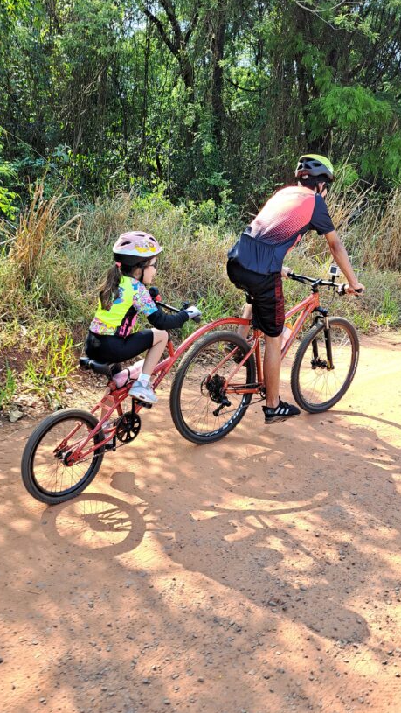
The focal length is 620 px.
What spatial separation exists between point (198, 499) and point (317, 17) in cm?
1050

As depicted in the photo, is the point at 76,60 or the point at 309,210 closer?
the point at 309,210

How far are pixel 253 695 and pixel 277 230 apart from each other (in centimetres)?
296

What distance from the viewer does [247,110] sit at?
41.3 ft

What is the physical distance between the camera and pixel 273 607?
3.04 metres

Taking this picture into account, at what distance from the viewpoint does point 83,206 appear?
30.0 ft

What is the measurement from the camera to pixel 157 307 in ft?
13.0

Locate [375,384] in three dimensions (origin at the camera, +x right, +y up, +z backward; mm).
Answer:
(1756, -282, -6279)

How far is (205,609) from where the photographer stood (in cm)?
299

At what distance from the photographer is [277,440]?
4880 mm

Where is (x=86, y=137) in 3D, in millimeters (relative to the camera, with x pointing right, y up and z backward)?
(-2062, 3930, -11223)

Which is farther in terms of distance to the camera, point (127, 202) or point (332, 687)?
point (127, 202)

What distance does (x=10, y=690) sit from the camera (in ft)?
8.07

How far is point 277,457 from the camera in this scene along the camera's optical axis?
15.1 ft

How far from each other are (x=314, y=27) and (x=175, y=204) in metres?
4.07

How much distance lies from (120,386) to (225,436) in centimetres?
128

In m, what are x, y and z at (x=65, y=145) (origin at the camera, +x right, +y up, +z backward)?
(-2.24, 3.48, -10.30)

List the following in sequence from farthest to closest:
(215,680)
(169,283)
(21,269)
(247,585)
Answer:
1. (169,283)
2. (21,269)
3. (247,585)
4. (215,680)

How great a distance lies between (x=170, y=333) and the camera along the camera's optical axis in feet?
22.2

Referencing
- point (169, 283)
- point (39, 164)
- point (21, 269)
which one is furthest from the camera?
point (39, 164)

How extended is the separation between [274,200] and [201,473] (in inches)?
79.7

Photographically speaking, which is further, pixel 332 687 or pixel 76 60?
pixel 76 60

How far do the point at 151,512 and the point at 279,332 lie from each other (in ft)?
5.47
